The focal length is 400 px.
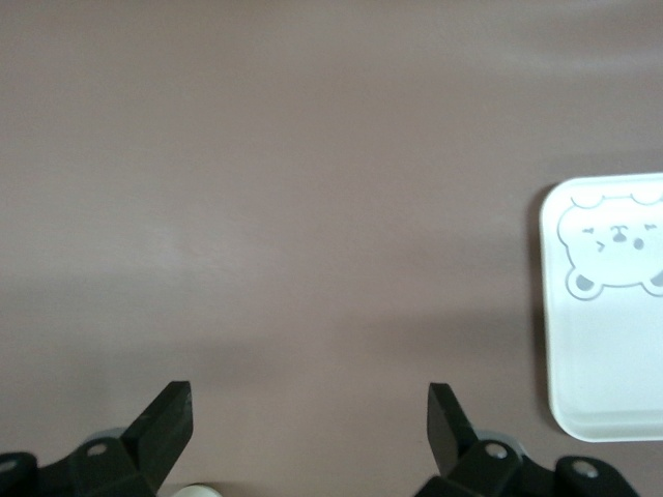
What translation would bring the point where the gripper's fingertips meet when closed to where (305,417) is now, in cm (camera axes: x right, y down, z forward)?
(-1.6, 8.5, 19.3)

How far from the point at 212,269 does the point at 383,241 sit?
156mm

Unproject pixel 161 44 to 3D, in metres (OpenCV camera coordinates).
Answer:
(-0.160, -0.192, 0.366)

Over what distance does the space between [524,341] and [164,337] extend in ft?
1.054

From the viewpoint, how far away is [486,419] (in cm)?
34.9

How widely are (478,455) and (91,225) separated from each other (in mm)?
381

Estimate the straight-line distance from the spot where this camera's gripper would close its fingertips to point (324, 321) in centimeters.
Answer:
19.3

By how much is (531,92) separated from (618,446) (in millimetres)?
315

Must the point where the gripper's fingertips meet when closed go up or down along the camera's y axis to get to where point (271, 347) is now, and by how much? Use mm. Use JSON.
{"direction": "down", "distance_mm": 22}

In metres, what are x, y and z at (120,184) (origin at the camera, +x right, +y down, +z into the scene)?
(-0.197, -0.063, 0.368)

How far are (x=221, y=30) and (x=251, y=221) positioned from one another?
17.6cm

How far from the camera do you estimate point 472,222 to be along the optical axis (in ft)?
1.149

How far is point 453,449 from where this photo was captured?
11.7 cm

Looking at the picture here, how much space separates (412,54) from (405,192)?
123 mm

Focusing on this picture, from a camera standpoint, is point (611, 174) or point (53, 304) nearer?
point (611, 174)

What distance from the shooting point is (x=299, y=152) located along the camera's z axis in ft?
1.176

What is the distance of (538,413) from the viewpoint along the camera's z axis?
1.136 feet

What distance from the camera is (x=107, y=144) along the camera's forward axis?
369mm

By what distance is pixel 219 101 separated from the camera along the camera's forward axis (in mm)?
363

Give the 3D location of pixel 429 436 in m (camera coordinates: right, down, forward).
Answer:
(0.035, 0.068, 0.149)

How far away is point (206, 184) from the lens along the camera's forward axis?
363 millimetres

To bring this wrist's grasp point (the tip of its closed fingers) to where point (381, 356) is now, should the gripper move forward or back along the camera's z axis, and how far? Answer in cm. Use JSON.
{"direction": "forward", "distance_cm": 19.0}

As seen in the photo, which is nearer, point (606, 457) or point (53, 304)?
point (606, 457)

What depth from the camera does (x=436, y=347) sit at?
351 mm
